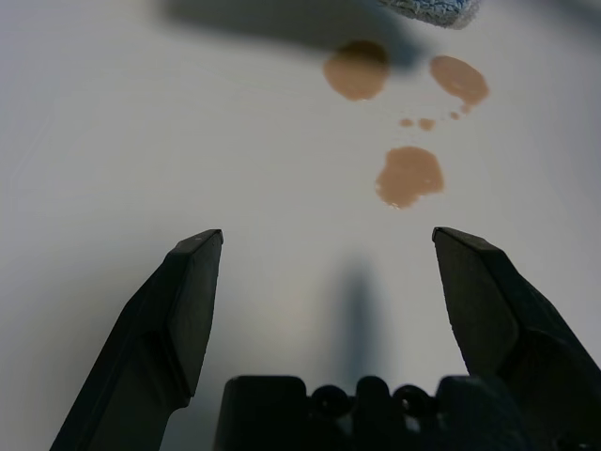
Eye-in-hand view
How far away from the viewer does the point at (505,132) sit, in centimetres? ~23.5 centimetres
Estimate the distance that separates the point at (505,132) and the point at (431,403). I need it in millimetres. ~223 millimetres
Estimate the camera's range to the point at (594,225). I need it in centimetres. ~20.8 centimetres
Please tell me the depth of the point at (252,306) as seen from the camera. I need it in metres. ~0.157 metres
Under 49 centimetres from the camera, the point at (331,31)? yes
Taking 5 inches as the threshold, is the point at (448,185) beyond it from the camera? yes
